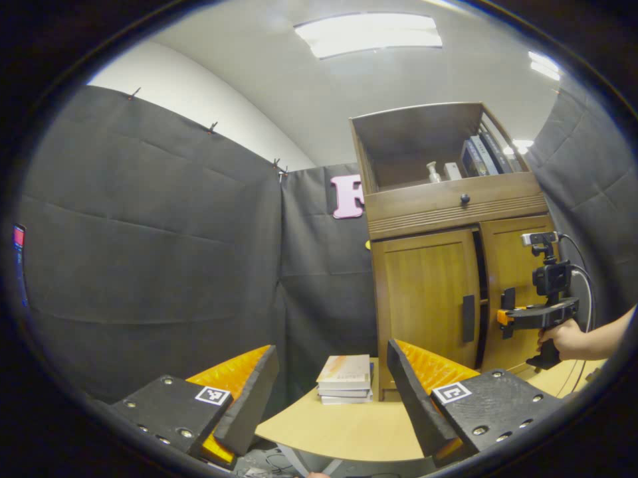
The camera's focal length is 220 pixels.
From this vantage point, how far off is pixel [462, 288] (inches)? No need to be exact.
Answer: About 15 inches from the camera.
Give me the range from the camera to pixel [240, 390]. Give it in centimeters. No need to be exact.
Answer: Maybe 7 centimeters.
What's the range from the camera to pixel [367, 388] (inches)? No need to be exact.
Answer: 17 inches, roughly.
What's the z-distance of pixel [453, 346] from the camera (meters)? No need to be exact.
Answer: Around 0.37 meters.
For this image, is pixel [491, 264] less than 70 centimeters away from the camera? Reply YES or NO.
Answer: YES
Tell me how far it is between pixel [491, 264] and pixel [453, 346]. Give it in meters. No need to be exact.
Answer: It comes to 0.24 meters.
